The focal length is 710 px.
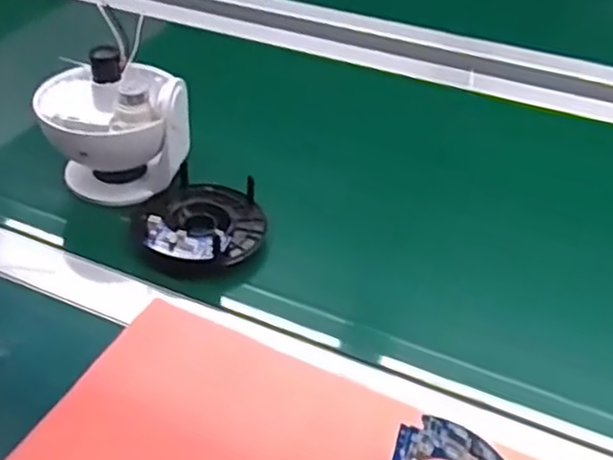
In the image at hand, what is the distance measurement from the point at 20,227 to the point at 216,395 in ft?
0.845

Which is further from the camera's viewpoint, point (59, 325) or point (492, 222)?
point (492, 222)

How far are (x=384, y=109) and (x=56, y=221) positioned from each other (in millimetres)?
512

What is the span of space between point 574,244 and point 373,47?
0.415 meters

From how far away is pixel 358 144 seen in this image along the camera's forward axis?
998mm

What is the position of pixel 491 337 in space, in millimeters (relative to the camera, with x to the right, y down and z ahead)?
(273, 161, 1072)

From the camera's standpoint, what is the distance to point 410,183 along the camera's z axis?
3.400ft

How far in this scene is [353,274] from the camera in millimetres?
1058

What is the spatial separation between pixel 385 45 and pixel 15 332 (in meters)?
0.604

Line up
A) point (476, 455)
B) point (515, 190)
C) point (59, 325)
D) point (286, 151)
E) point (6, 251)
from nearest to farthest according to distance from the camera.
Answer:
point (476, 455)
point (59, 325)
point (6, 251)
point (286, 151)
point (515, 190)

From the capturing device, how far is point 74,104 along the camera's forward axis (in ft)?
1.840

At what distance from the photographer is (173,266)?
52.0 cm

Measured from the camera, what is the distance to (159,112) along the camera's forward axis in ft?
1.775

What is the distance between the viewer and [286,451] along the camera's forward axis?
465 millimetres

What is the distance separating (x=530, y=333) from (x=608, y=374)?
119 mm

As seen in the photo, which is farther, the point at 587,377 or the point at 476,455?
the point at 587,377

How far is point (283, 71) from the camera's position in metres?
0.908

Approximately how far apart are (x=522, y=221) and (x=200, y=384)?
716 millimetres

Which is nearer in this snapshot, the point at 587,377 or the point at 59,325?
the point at 59,325

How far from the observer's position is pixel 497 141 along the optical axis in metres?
1.029

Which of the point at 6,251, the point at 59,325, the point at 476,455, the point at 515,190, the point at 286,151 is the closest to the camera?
the point at 476,455

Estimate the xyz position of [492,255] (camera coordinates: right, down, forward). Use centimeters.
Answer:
(27.2, 3.8, 106.6)

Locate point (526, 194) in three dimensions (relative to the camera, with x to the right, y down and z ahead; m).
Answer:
(0.313, -0.050, 1.046)
